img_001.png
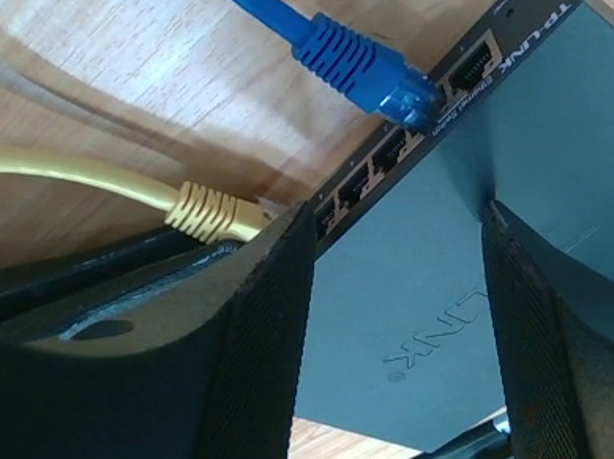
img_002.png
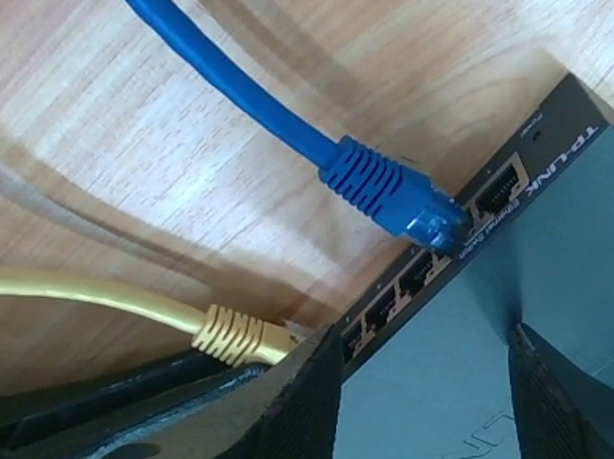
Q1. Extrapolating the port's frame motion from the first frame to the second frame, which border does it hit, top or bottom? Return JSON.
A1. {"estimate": "bottom"}

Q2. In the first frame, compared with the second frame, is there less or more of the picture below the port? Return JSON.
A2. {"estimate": "more"}

